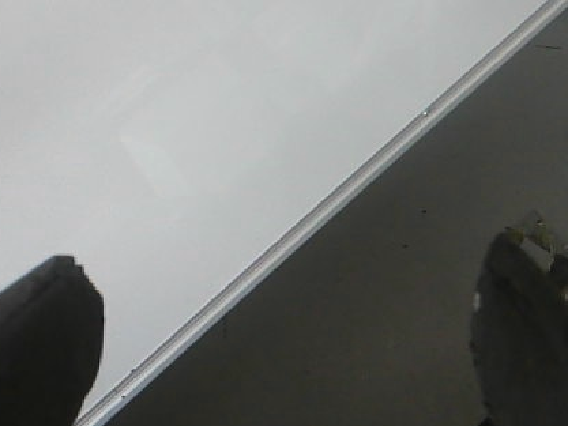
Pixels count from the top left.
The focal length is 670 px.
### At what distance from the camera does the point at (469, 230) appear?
112.5 centimeters, roughly.

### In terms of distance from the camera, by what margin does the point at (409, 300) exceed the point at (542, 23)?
Roughly 63.3 centimeters farther from the camera.

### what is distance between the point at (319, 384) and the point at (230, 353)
Best guess: 15.6 centimeters.

